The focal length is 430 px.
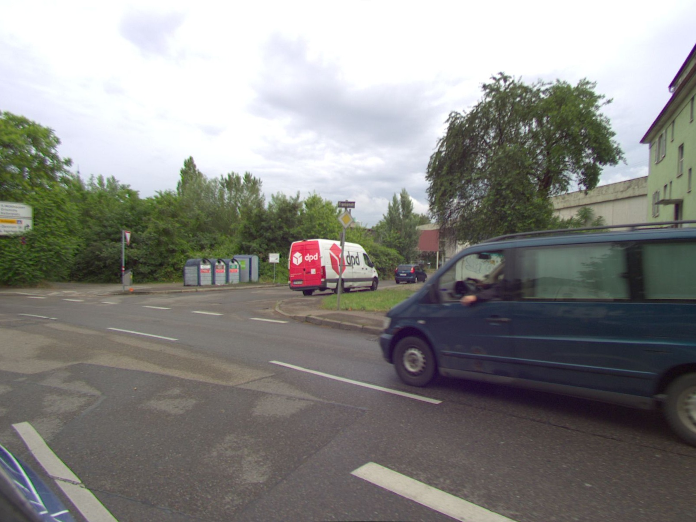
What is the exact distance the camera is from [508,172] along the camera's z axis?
510 inches

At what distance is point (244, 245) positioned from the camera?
34295 mm

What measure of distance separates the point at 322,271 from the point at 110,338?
36.0ft

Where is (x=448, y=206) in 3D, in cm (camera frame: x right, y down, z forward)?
(358, -189, 1526)

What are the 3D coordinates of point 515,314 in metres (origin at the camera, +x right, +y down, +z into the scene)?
(1.76, 0.55, 4.49)

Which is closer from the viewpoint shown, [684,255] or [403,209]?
[684,255]

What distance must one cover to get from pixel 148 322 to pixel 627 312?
1152 centimetres

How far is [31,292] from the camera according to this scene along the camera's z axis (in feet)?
77.6

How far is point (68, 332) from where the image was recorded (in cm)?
1010

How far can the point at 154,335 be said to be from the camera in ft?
31.3

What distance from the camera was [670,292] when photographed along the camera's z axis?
11.8ft

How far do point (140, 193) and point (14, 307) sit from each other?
28731 mm

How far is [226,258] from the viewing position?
34.6 meters

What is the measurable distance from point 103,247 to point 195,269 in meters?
14.2

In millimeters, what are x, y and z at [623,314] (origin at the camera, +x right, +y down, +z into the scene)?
(2494, 467, 3811)

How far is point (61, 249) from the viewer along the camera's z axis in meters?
26.2

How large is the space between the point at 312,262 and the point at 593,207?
141 feet

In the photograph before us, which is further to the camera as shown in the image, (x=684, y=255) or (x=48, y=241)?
(x=48, y=241)

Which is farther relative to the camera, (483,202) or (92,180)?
(92,180)

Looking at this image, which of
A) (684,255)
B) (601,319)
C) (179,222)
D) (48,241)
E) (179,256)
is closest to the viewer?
(684,255)

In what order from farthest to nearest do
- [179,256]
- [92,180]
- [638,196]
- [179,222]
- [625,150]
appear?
[92,180] > [638,196] > [179,222] > [179,256] > [625,150]

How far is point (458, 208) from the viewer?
1501 cm

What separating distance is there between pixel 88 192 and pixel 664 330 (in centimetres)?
4877
